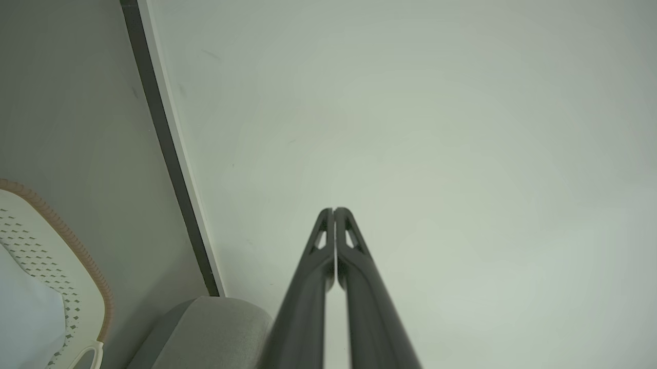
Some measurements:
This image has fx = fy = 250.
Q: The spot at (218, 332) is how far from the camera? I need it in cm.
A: About 61.7 centimetres.
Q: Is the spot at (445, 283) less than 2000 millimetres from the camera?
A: Yep.
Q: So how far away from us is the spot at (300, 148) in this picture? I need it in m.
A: About 0.680 metres.
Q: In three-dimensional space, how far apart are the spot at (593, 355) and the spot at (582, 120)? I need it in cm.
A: About 118.5 centimetres.
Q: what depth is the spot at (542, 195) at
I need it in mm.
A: About 708 millimetres.
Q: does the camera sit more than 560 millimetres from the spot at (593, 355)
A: Yep.
